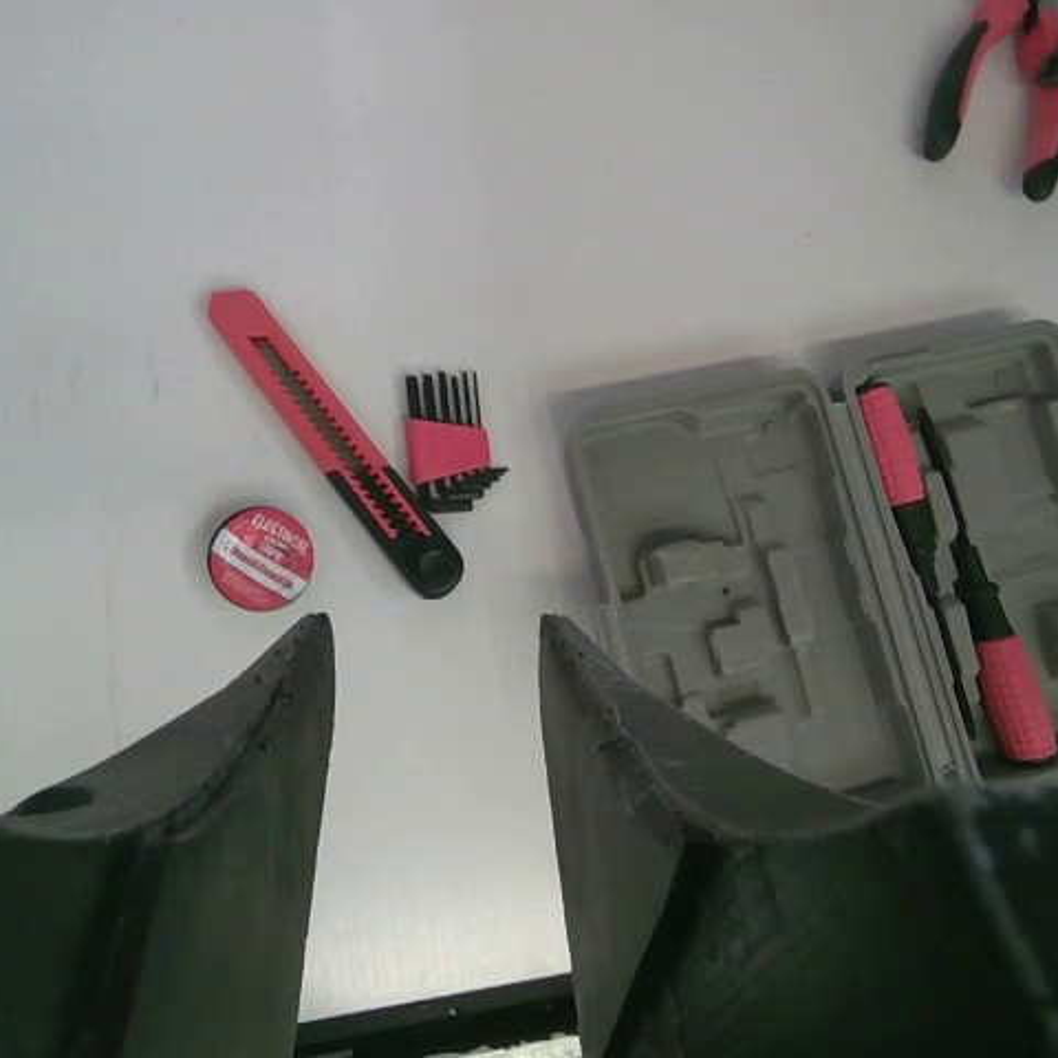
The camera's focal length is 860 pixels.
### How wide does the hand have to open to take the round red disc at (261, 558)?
4.2 cm

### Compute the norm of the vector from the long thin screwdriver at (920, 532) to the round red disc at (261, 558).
28.4 cm

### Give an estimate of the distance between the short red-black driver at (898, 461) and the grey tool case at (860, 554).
4.5 cm

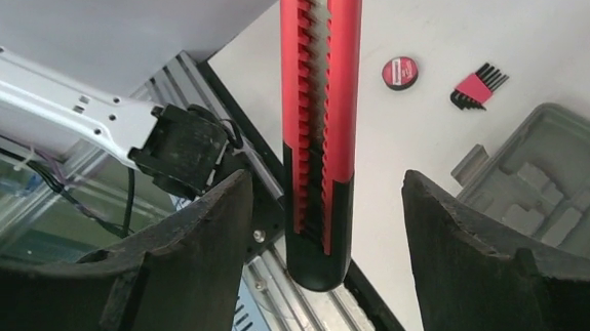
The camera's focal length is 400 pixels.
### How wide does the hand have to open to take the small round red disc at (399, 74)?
4.4 cm

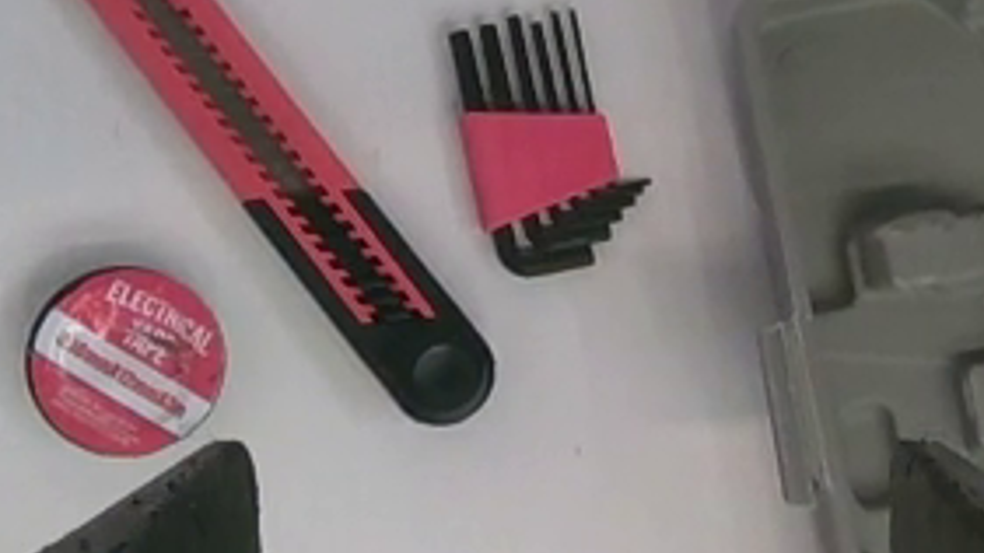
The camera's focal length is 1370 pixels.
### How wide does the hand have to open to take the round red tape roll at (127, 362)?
4.3 cm

